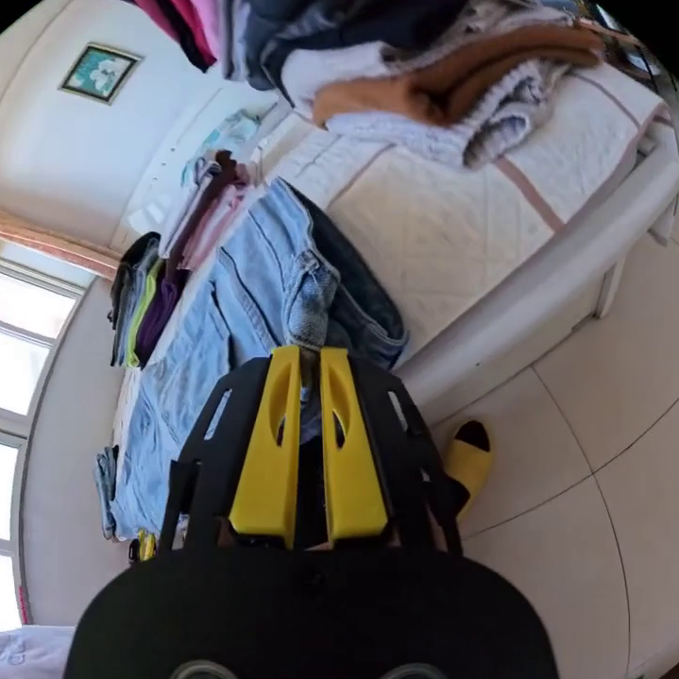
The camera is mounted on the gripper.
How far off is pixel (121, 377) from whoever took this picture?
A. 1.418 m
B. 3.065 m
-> A
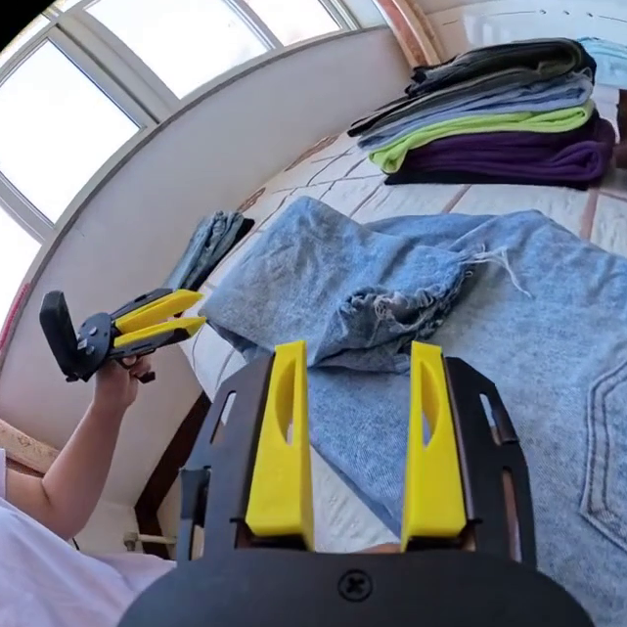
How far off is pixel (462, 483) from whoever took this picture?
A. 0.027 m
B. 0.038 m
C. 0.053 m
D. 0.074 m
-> C
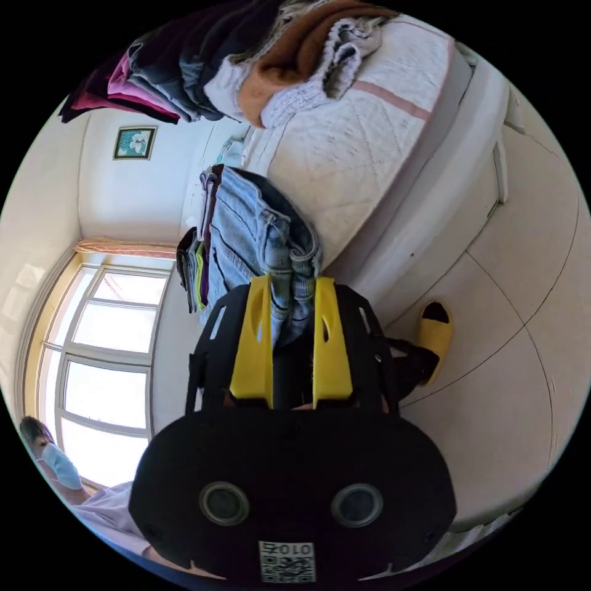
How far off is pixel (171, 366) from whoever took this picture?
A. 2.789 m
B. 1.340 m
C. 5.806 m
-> B
